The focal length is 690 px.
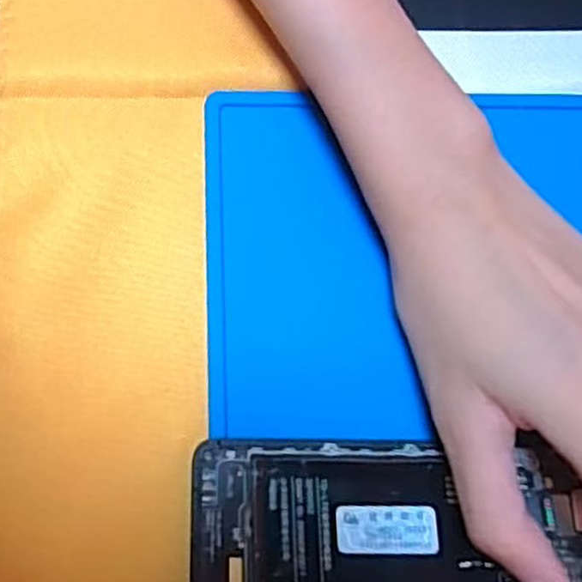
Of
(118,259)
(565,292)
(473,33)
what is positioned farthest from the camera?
(473,33)

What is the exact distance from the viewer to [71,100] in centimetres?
24.4

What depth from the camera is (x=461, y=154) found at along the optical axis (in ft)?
0.73

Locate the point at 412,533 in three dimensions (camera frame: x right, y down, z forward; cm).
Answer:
(3.4, 7.0, 23.9)

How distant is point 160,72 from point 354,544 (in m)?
0.17

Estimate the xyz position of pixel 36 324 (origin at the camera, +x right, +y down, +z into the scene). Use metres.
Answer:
(-0.086, 0.011, 0.231)

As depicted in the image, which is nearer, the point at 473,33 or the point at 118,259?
the point at 118,259

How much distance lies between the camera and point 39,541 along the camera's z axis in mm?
223

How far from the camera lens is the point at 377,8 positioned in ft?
0.74

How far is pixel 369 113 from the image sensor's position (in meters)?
0.22

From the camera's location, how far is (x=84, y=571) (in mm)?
223

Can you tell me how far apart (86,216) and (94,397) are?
60mm

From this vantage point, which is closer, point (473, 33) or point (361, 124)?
point (361, 124)

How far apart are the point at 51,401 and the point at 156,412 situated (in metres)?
0.03

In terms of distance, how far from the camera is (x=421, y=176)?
222mm

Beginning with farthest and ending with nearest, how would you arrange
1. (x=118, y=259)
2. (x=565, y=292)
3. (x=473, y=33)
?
1. (x=473, y=33)
2. (x=118, y=259)
3. (x=565, y=292)

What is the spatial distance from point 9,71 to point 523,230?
0.19 metres

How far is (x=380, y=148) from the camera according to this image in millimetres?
222

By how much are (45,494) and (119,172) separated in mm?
107

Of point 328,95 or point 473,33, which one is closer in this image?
point 328,95

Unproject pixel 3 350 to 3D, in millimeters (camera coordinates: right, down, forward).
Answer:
(-96, 19, 229)

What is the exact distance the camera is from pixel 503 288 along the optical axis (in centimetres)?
21.6
